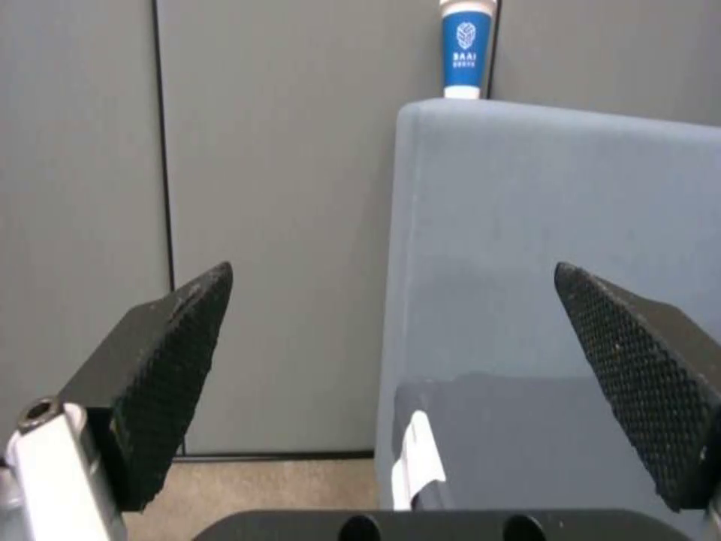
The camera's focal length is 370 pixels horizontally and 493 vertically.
Operator: Which one's further back, the point at (410, 22) or the point at (297, 437)?
Robot: point at (297, 437)
Operator: Does the point at (330, 246) appear deeper in the image than the blue-and-white lidded paper cup at (466, 48)?
Robot: yes
Operator: So how far away from us is the point at (374, 287) in this picture? I need it in mm.
Robot: 706
